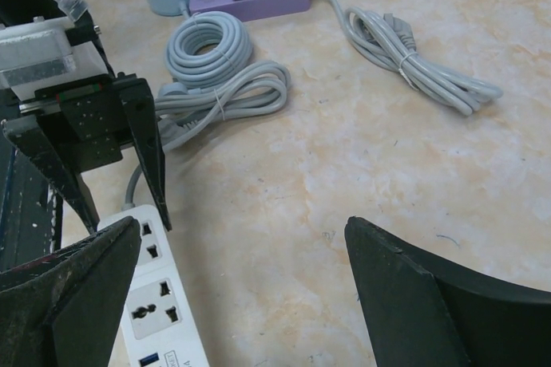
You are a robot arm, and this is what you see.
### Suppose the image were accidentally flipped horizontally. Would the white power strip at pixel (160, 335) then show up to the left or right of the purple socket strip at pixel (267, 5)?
right

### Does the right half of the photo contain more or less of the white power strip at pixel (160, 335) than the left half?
less

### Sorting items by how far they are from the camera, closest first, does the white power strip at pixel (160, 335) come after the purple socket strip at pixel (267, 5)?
no

